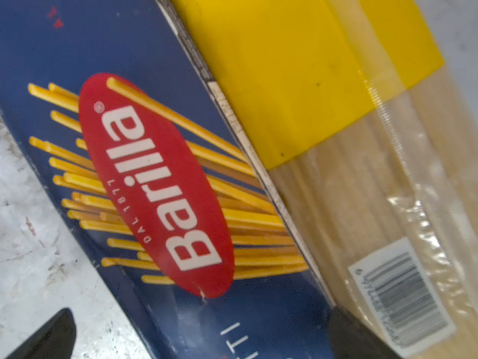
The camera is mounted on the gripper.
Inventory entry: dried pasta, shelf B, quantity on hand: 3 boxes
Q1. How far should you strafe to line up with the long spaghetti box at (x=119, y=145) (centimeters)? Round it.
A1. left: 3cm

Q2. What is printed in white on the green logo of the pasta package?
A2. The logo is red; it reads "Barilla".

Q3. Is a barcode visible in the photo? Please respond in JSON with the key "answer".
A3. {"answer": "yes"}

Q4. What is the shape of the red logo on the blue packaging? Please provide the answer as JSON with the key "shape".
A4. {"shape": "oval"}

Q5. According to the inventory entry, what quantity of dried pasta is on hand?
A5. 3 boxes

